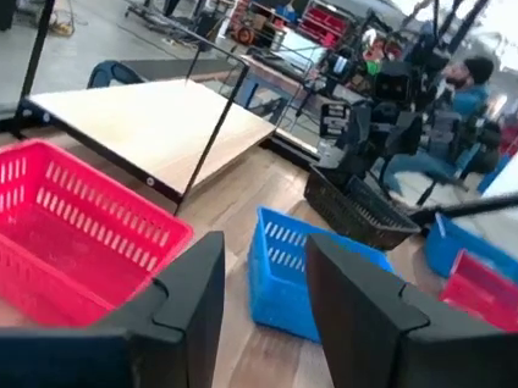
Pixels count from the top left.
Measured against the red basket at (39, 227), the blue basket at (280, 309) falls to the right in the image.
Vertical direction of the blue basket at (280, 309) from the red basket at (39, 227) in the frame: down
